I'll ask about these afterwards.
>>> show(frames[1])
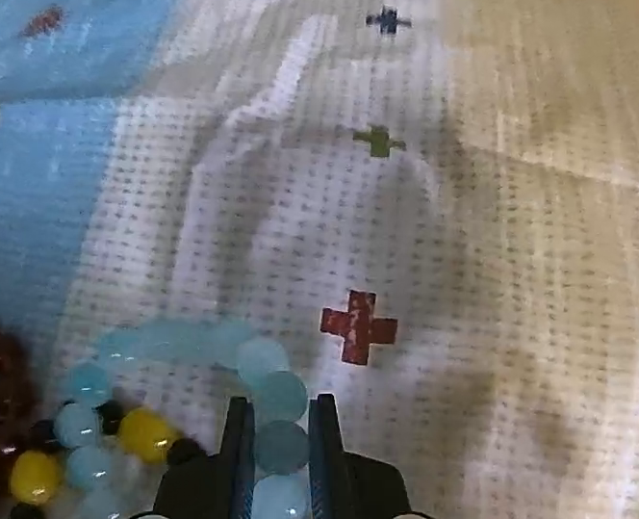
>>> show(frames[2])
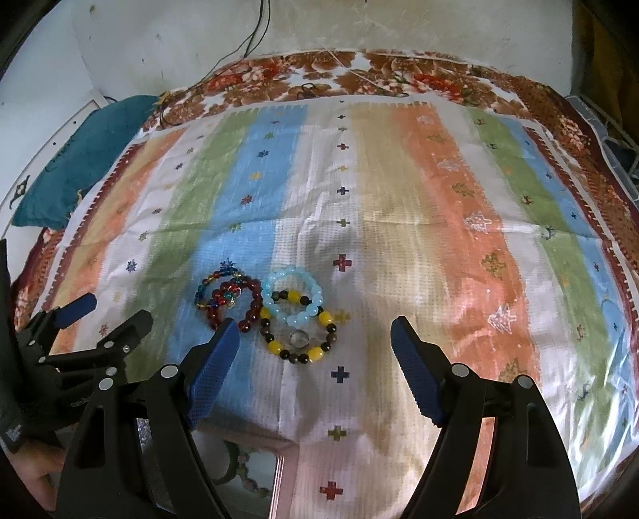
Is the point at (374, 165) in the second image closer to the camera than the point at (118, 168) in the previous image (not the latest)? No.
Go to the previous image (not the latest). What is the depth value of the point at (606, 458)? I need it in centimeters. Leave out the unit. 14.0
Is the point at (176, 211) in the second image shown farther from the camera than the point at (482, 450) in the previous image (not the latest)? Yes.
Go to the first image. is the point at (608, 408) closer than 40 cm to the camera Yes.
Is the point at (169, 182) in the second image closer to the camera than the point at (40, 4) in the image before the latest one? No.
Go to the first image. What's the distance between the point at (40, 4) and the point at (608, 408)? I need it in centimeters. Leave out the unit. 26.3
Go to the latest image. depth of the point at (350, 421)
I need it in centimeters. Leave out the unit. 18.2
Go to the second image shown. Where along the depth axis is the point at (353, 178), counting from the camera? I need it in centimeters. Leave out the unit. 34.0
